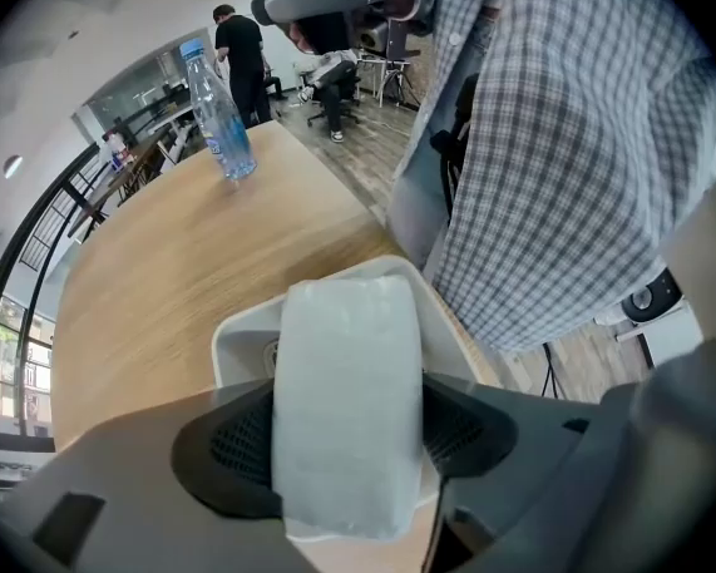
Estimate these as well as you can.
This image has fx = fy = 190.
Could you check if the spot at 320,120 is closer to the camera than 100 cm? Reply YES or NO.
NO
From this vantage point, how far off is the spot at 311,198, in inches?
9.4 in
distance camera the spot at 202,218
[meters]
0.229 m
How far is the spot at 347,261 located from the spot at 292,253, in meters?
0.062 m
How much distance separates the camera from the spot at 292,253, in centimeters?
19.9 cm
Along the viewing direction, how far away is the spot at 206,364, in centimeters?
14.4 cm
